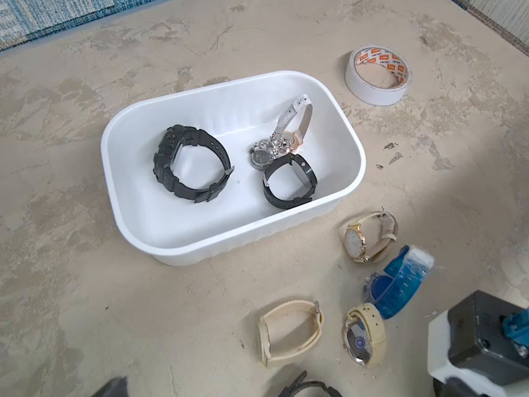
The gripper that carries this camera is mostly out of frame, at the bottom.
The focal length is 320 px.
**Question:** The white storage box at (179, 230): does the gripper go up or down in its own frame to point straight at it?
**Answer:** Down.

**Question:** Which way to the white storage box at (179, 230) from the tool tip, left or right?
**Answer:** Left.

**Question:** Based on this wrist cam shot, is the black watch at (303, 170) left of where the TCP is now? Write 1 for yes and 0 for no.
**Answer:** 0

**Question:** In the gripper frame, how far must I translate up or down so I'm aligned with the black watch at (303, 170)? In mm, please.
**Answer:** Down by 38 mm.

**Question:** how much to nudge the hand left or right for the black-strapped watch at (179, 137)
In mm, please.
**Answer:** Left by 111 mm.

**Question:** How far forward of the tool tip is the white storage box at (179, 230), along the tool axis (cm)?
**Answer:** Around 23 cm.

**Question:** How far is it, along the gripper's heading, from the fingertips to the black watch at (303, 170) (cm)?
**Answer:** Around 27 cm.

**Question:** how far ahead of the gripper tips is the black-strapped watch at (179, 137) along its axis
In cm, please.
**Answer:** Around 27 cm.

